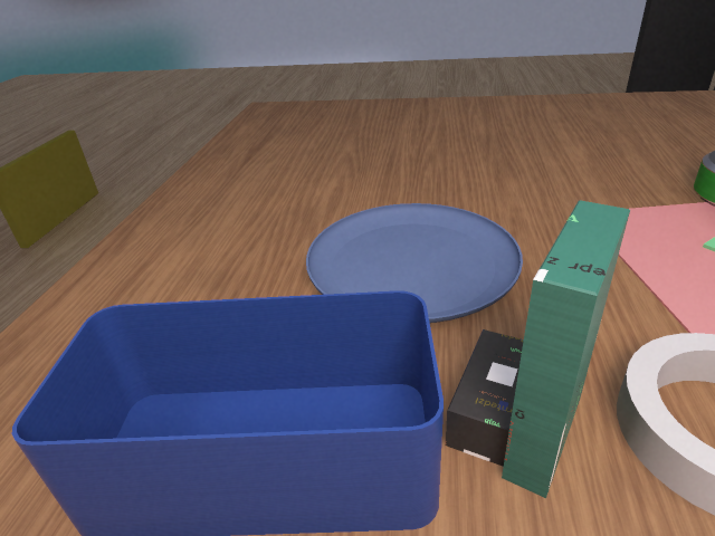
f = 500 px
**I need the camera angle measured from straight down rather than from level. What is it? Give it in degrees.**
roughly 56 deg

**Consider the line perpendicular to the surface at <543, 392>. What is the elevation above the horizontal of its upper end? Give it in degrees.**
roughly 0 deg

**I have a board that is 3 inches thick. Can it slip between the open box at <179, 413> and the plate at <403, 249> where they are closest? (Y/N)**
N

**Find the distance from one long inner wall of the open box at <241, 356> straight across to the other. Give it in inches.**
roughly 3 inches

